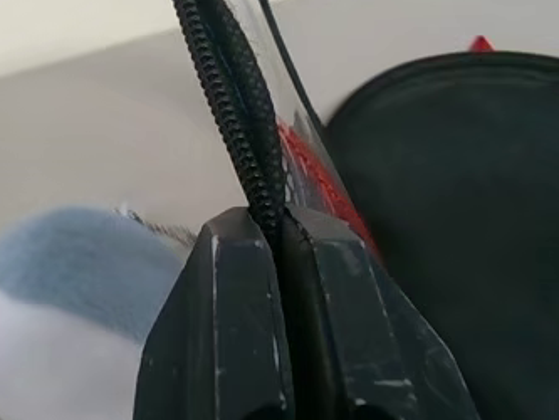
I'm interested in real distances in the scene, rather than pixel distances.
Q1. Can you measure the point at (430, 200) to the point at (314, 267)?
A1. Approx. 234 millimeters

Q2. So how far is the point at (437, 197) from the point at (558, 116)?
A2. Approx. 84 millimeters

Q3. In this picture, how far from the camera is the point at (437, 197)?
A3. Approx. 301 millimeters

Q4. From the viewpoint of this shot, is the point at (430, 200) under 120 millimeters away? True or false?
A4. False

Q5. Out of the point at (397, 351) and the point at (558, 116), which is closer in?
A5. The point at (397, 351)

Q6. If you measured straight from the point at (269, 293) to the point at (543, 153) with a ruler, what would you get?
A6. Approx. 280 millimeters

